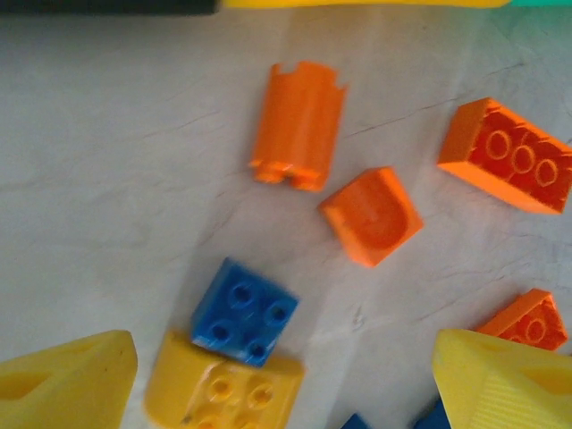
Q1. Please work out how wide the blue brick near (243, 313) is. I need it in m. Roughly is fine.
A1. 0.03 m wide.

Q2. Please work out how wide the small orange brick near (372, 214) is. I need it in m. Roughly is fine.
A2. 0.03 m wide.

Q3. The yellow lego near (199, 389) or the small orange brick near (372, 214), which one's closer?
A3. Going with the yellow lego.

